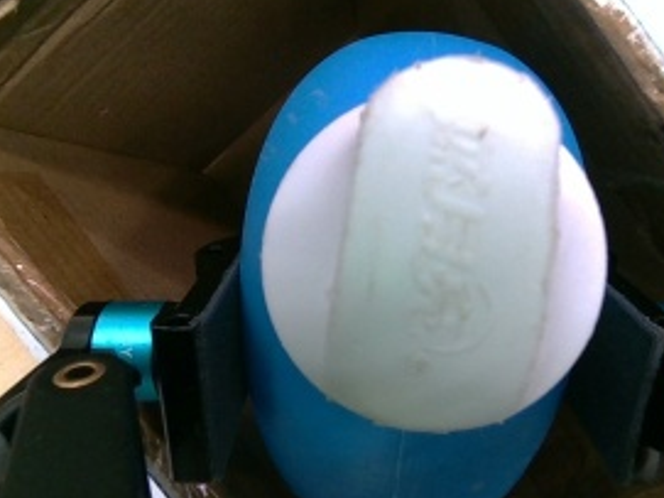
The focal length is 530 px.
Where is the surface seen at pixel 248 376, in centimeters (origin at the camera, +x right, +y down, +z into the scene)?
(-1.4, 2.2, 9.3)

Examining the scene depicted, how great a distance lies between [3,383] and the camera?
11.15 inches

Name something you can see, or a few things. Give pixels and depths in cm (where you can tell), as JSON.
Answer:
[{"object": "bottle", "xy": [410, 459], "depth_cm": 8.2}, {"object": "cap", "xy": [434, 229]}, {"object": "box", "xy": [82, 79]}]

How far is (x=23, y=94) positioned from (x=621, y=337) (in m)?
0.12

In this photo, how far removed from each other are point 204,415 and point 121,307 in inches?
0.80

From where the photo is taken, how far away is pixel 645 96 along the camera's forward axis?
0.07m

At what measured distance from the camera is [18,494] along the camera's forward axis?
0.172 feet

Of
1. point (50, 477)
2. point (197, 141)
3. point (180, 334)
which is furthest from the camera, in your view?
point (197, 141)

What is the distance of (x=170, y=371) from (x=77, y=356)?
1.2cm

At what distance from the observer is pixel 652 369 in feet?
0.24

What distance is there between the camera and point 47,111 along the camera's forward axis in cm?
11.7

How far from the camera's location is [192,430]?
7.8 cm

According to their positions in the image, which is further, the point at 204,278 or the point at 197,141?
the point at 197,141

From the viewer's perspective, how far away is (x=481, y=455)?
84 millimetres

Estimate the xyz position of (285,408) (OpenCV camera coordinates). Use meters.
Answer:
(-0.008, 0.026, 0.087)

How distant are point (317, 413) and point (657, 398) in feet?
0.17

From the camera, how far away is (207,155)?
0.23m

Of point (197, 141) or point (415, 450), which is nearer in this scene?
point (415, 450)
